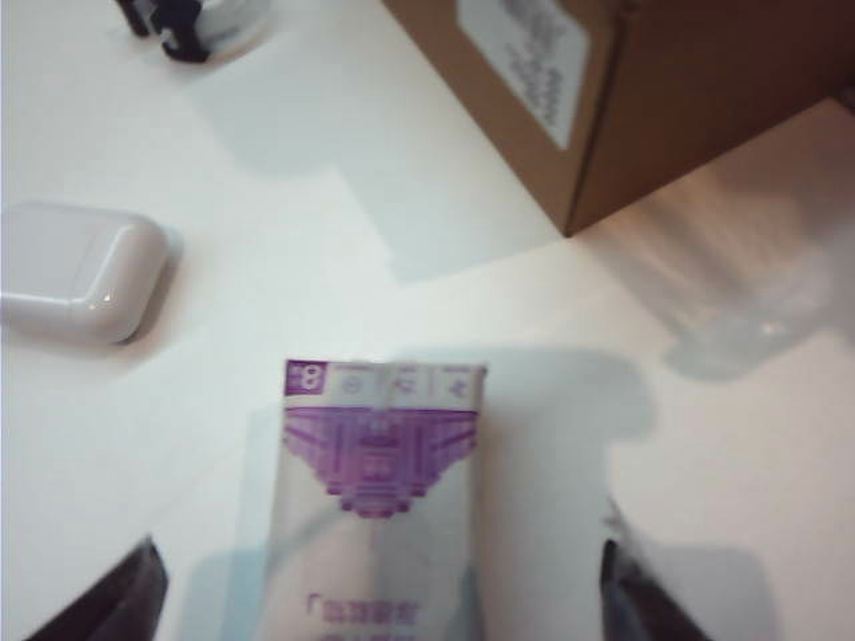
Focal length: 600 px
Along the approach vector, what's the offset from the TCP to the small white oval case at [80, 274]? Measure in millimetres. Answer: 100 millimetres
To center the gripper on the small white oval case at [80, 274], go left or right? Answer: Left
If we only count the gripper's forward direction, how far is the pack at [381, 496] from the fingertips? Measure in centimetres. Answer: 3.7 centimetres
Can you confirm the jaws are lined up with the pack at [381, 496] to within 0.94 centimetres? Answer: Nope
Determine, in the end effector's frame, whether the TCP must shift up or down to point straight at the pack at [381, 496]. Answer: Down
